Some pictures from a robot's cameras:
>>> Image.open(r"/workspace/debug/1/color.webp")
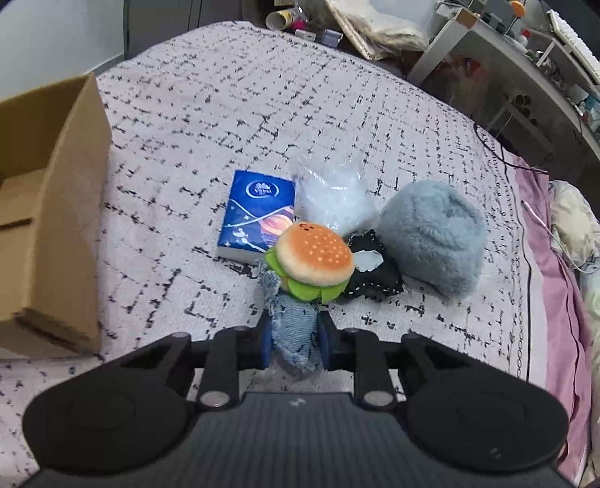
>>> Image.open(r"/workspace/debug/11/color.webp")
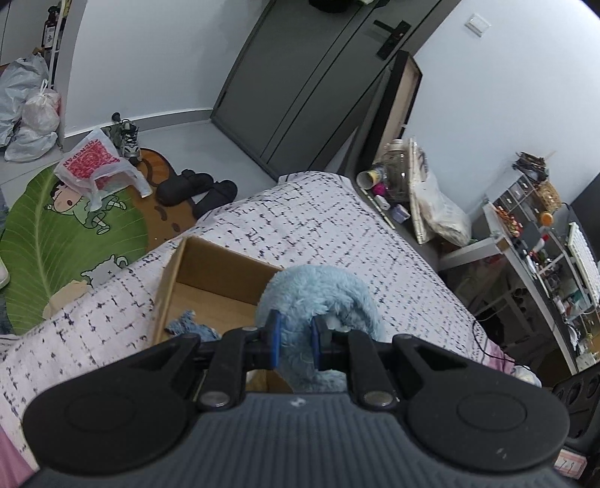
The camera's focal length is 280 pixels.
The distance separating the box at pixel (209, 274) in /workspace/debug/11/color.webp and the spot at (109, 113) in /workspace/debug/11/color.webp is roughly 111.0 centimeters.
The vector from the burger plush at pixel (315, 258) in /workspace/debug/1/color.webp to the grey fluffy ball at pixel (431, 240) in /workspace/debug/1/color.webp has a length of 8.3 centimeters.
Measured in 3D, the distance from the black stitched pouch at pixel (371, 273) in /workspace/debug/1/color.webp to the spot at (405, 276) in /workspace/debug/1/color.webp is 4.3 centimeters.
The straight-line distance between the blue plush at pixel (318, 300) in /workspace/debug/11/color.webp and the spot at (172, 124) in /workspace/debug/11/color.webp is 147.9 centimeters.
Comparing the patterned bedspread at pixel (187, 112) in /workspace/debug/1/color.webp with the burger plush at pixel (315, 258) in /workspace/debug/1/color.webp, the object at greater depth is the patterned bedspread.
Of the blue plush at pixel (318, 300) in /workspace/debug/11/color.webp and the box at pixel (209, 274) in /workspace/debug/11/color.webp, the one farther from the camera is the box.
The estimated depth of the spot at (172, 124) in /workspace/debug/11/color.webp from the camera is 126.8 centimeters.
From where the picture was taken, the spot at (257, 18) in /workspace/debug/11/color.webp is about 105.4 centimeters away.
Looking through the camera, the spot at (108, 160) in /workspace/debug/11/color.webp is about 78.9 centimeters away.
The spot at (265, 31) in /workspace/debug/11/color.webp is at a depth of 110.0 centimeters.
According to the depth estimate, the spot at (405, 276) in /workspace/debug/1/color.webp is 21.4 centimeters from the camera.
